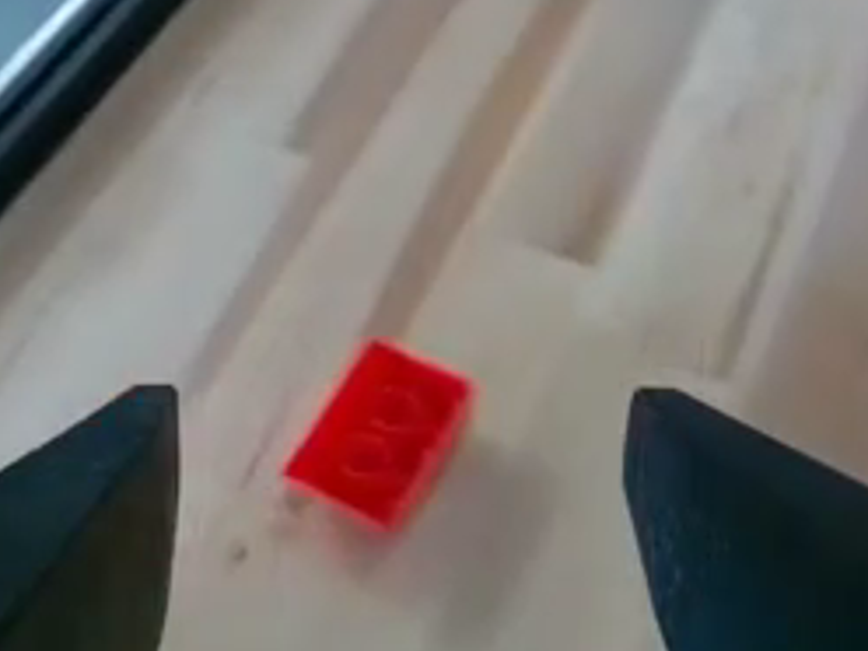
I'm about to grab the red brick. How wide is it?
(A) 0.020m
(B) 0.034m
B

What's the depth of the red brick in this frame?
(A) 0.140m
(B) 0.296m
B

